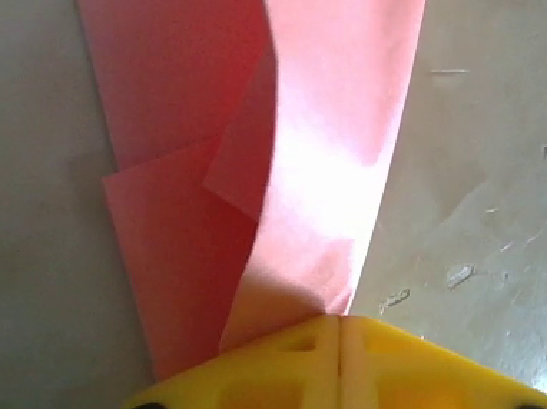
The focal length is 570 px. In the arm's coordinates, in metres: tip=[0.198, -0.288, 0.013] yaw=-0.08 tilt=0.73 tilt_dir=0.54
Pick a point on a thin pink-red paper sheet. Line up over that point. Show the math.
Thin pink-red paper sheet: at (262, 225)
Where the gripper would land: (330, 340)
Gap right in the image ~ -0.018 m
Gap up in the image ~ 0.024 m
Image right, in the arm's axes = (cos(yaw), sin(yaw)) = (cos(-0.08), sin(-0.08)) = (0.997, -0.080)
Image up, in the arm's axes = (-sin(yaw), cos(yaw)) = (0.080, 0.997)
Move = gap right * image right + gap up * image up = -0.018 * (0.997, -0.080) + 0.024 * (0.080, 0.997) = (-0.016, 0.025) m
Goal = tip + move = (0.198, -0.288) + (-0.016, 0.025) = (0.182, -0.263) m
Distance to move = sqrt((-0.016)**2 + 0.025**2) = 0.030 m
Lined up before moving (within 0.02 m)? 0.030 >= 0.02, so no
